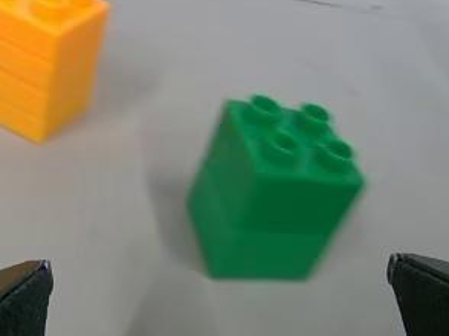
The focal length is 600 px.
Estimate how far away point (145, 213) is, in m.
0.177
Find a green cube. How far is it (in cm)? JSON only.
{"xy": [274, 190], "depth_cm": 14.4}
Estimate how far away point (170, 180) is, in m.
0.191
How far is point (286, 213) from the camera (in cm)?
15.0
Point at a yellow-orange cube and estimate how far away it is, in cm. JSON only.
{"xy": [31, 49], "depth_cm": 16.5}
